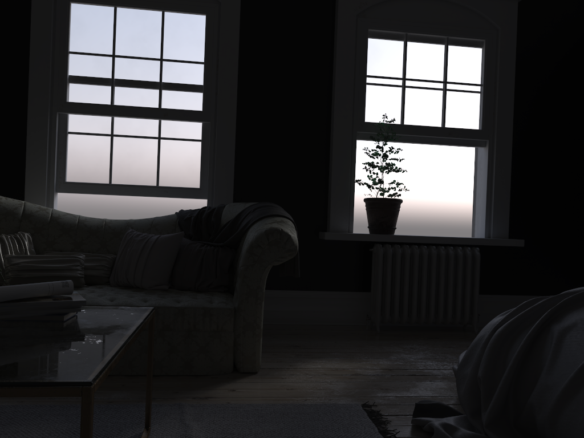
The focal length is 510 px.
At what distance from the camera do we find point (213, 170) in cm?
476

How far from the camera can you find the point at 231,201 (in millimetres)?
4736

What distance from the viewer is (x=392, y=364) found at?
359cm

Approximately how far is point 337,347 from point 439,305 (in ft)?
4.20

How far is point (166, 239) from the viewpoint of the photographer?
12.4 ft

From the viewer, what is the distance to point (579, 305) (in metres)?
2.38

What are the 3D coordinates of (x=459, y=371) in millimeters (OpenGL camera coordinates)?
(869, -740, -2626)

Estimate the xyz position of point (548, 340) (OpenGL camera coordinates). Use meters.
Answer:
(1.16, -0.50, -2.28)

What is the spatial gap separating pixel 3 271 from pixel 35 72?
1955 mm

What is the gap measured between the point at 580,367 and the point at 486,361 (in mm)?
483

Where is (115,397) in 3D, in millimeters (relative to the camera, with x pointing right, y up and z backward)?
(-947, -905, -2714)

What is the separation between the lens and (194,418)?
2.45 metres

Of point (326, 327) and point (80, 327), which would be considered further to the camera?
point (326, 327)

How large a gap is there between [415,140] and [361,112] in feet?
2.03

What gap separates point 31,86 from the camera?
449cm

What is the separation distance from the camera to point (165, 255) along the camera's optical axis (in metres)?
3.74

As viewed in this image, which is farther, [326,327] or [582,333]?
[326,327]

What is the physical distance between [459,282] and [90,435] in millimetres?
4130

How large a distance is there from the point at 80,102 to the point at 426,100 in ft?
10.8

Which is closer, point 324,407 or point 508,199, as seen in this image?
point 324,407

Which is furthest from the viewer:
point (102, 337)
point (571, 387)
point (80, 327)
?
point (571, 387)

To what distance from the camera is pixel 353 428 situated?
240 cm

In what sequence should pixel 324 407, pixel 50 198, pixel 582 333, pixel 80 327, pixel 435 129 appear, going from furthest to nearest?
pixel 435 129 → pixel 50 198 → pixel 324 407 → pixel 582 333 → pixel 80 327
